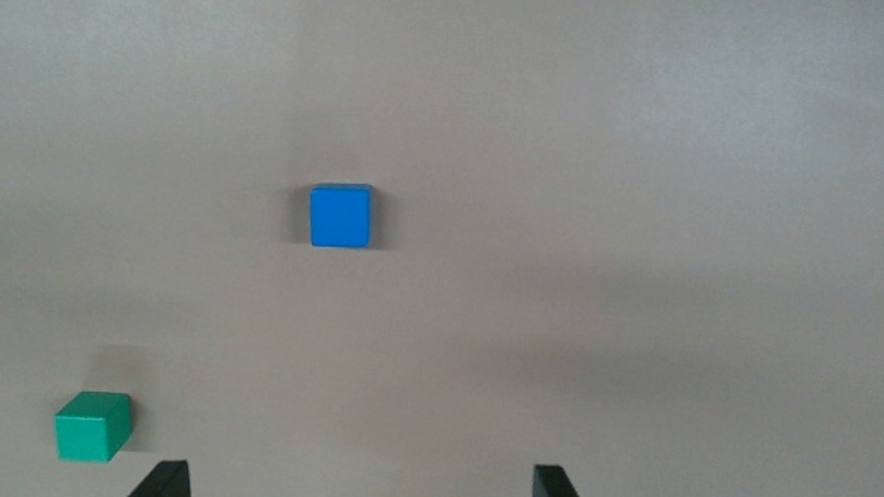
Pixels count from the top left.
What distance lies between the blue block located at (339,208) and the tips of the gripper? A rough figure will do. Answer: The gap is 35 cm.
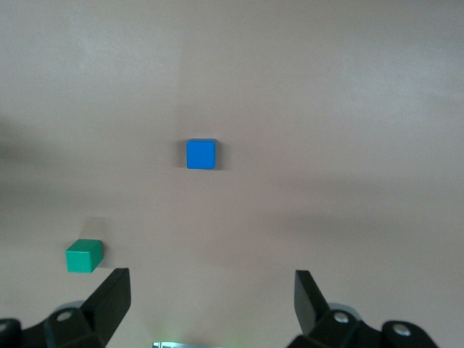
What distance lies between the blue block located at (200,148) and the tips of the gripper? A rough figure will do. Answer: The gap is 35 cm.
